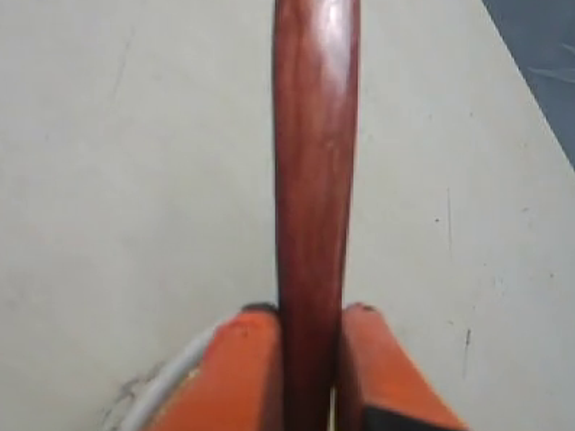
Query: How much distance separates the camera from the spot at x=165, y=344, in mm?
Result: 200mm
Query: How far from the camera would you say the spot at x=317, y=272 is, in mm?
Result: 102mm
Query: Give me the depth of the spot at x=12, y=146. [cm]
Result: 16.9cm
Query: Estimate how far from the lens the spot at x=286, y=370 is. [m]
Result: 0.108m
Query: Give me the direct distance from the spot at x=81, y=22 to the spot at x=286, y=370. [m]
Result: 0.120m
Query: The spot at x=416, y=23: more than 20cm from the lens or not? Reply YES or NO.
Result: YES
